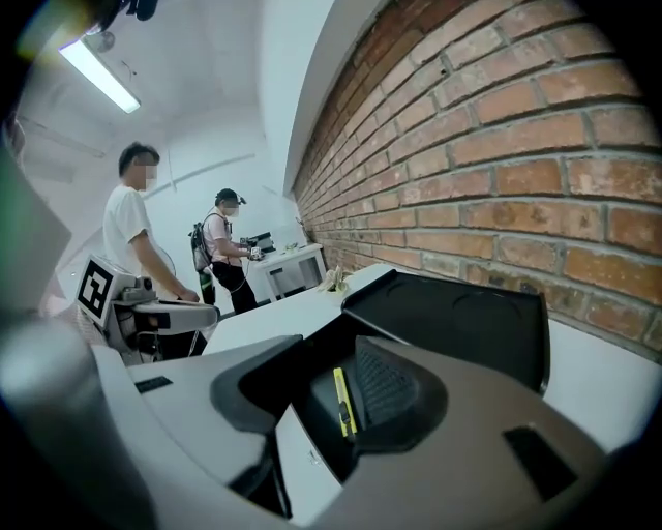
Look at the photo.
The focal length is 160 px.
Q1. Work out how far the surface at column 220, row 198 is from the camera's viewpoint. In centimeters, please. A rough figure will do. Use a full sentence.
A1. The surface at column 220, row 198 sits 113 cm from the camera.

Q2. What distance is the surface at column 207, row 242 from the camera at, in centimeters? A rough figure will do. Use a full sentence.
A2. The surface at column 207, row 242 appears at a camera distance of 110 cm.

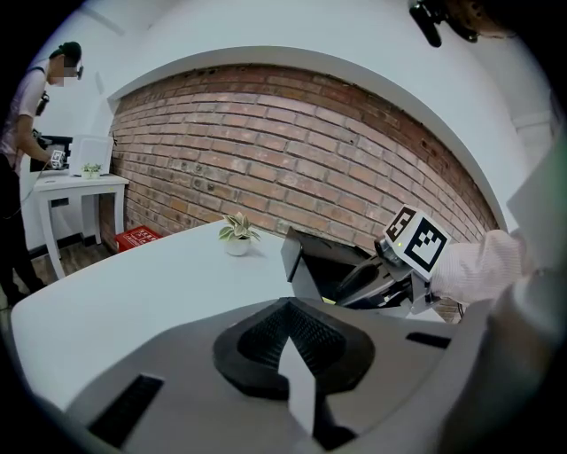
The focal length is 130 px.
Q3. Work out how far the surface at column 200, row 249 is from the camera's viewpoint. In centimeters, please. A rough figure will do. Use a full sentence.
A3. The surface at column 200, row 249 sits 26 cm from the camera.

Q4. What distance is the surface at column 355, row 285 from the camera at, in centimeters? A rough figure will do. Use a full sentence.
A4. The surface at column 355, row 285 appears at a camera distance of 22 cm.

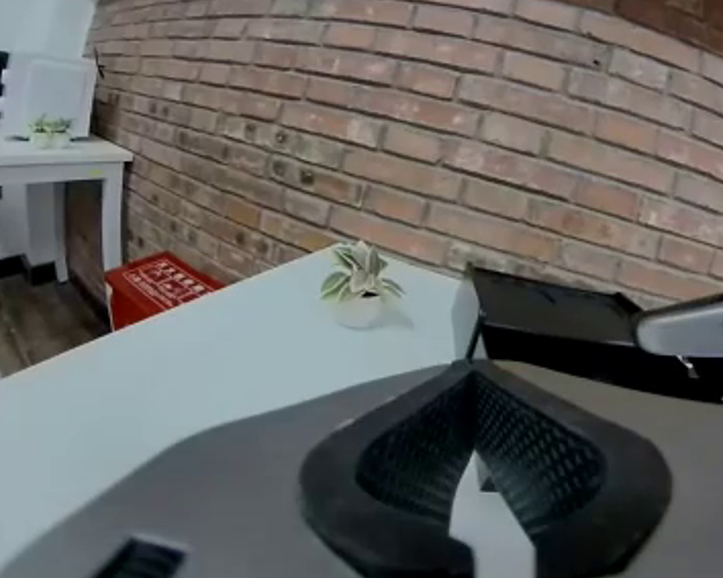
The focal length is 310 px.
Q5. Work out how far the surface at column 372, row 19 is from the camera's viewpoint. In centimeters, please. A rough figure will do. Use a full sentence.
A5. The surface at column 372, row 19 sits 45 cm from the camera.

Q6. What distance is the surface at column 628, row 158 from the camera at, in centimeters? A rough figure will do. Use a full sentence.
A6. The surface at column 628, row 158 appears at a camera distance of 34 cm.

